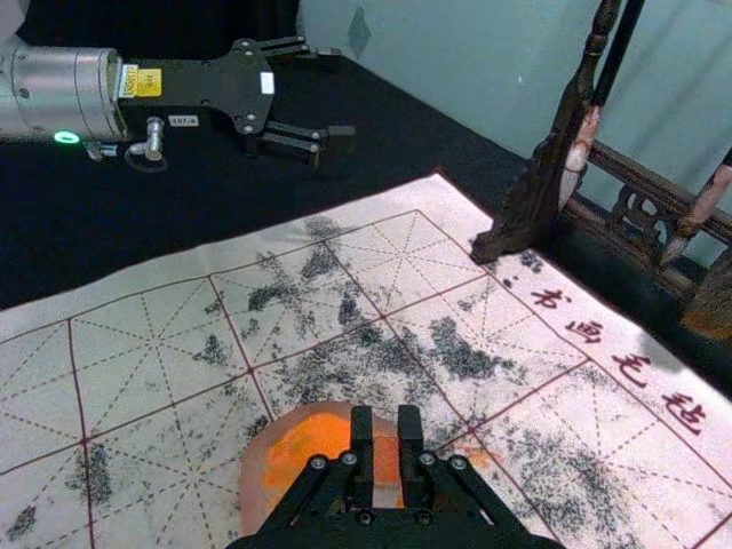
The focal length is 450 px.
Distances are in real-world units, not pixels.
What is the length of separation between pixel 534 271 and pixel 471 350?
0.331 ft

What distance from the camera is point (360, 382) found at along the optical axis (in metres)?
0.28

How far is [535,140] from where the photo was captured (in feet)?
1.55

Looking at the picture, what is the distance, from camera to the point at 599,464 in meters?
0.24

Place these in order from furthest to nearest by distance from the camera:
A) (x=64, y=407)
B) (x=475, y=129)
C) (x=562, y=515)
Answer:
(x=475, y=129) > (x=64, y=407) > (x=562, y=515)

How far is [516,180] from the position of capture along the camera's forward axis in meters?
0.33

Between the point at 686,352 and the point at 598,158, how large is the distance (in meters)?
0.14

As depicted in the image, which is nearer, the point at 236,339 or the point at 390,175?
the point at 236,339

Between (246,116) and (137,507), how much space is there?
0.23 meters

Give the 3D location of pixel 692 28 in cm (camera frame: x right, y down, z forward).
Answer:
(23.9, -18.0, 32.5)

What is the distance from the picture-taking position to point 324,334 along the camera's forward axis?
12.25 inches

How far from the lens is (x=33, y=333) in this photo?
306 mm

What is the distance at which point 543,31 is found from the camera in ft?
1.40

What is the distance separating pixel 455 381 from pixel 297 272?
149mm

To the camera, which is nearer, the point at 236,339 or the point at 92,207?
the point at 236,339

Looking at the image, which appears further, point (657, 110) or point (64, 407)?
point (657, 110)

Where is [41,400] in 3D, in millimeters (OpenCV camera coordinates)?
(-194, 76, 269)

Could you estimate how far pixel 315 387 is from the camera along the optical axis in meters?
0.28

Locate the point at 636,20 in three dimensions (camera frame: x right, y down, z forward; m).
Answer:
(0.145, -0.136, 0.238)

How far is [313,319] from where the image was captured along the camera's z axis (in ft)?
1.05

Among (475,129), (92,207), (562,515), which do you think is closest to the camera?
(562,515)

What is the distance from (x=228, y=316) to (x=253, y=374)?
55 mm

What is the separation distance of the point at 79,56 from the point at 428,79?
1.418ft
